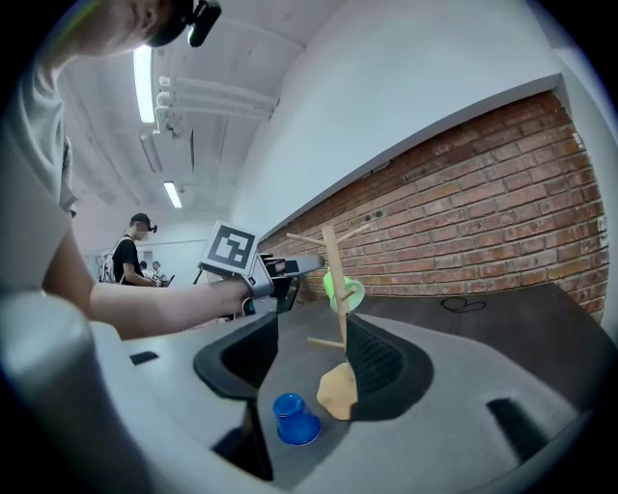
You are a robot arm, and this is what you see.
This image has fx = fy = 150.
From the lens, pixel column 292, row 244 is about 151.3 cm away.
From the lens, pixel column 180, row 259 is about 346.2 cm away.
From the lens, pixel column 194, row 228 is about 383.5 cm away.
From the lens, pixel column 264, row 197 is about 170.6 cm away.
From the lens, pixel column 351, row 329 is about 9.3 cm away.
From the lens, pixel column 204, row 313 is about 16.6 cm away.
